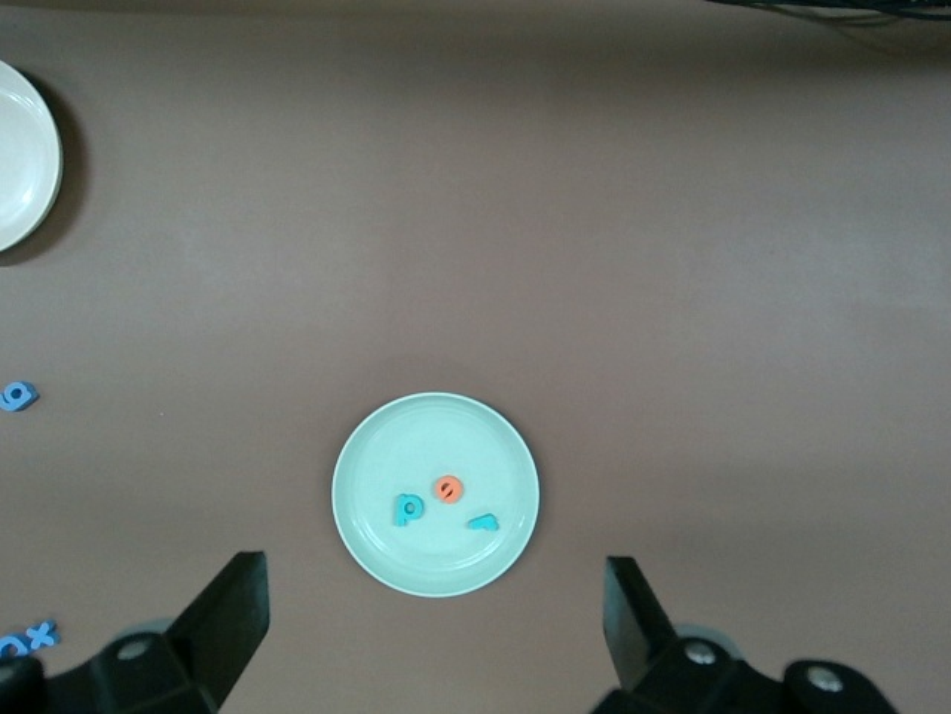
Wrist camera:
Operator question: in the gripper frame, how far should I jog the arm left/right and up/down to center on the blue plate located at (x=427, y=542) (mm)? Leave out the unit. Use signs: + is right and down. (-37, 167)
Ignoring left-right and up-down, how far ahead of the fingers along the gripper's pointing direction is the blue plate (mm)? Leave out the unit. 389
